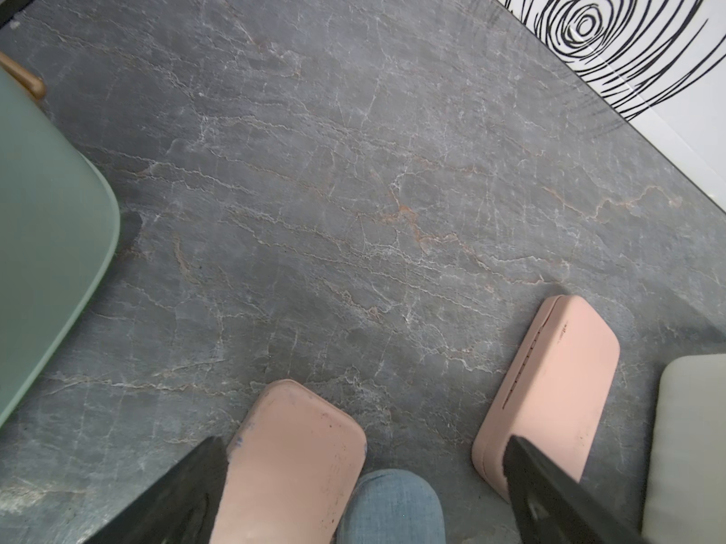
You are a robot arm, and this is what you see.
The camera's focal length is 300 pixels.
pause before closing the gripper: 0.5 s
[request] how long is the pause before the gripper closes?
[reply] 0.5 seconds
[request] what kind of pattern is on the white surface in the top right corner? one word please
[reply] swirls
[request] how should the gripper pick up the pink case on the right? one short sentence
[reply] close the fingers gently across its narrower sides and lift it straight up.
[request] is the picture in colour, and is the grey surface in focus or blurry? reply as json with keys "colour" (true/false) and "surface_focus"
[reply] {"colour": true, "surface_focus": "in focus"}
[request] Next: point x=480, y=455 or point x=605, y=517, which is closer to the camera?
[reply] point x=605, y=517
